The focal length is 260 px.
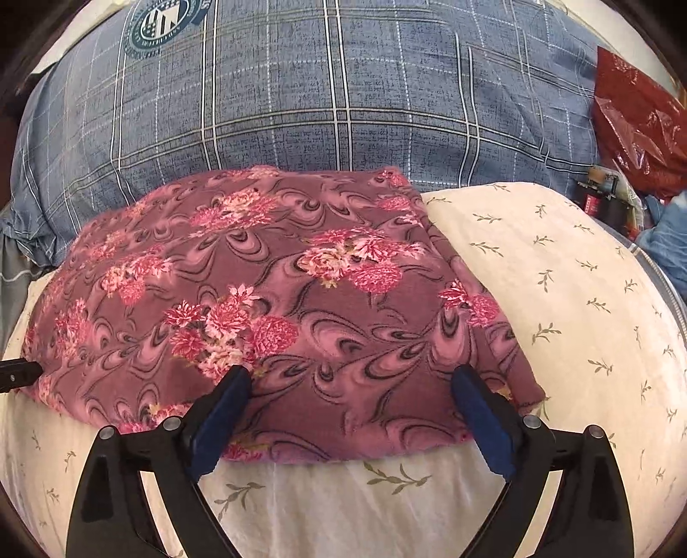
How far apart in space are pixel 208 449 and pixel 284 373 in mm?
47

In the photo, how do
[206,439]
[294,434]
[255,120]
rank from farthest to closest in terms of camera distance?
[255,120] > [294,434] > [206,439]

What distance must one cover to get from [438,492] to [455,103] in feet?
1.37

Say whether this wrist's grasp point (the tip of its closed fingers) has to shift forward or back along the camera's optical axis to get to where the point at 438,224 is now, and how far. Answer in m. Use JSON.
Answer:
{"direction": "forward", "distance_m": 0.071}

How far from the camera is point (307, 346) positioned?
0.12 metres

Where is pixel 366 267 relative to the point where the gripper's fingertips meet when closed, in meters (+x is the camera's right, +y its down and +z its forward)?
(0.009, -0.050, 0.019)

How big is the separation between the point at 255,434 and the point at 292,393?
0.02 metres

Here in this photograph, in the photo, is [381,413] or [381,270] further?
[381,270]

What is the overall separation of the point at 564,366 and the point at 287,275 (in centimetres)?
17.2

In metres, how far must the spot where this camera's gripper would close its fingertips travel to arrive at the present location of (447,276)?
0.07

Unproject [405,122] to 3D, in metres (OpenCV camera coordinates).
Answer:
(0.075, -0.225, 0.294)

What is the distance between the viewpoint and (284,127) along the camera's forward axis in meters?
0.28

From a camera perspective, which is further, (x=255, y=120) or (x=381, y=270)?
(x=255, y=120)

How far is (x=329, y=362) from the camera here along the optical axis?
4.30 inches

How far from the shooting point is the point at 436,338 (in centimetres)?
11.6

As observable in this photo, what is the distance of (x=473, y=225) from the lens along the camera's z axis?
0.20 meters

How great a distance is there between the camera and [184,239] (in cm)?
16.8

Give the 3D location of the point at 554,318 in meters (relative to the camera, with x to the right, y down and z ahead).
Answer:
(0.137, 0.018, 0.136)

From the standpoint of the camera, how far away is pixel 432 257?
0.499 ft

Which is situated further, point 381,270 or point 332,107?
point 332,107

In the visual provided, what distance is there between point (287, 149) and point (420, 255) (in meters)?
0.25

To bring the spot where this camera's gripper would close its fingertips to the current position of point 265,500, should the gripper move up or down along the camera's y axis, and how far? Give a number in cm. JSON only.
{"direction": "down", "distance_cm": 3.6}

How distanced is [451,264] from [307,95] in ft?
0.92

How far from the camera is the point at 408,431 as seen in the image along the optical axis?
8.9 centimetres

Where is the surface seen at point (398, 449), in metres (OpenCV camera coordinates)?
(0.018, 0.059, 0.084)

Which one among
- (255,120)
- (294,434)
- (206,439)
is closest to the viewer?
(206,439)

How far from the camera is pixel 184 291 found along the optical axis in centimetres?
13.4
